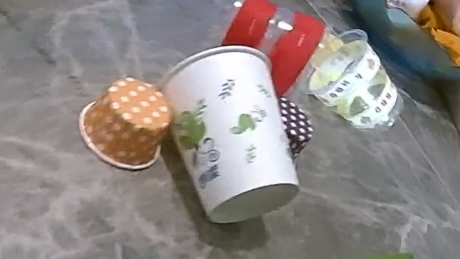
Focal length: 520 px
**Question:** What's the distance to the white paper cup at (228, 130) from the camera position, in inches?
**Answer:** Looking through the camera, the white paper cup at (228, 130) is about 10.4 in away.

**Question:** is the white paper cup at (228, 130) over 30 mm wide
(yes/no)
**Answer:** yes

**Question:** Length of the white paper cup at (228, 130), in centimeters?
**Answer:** The true length of the white paper cup at (228, 130), not its pixel size, is 9.5 cm.

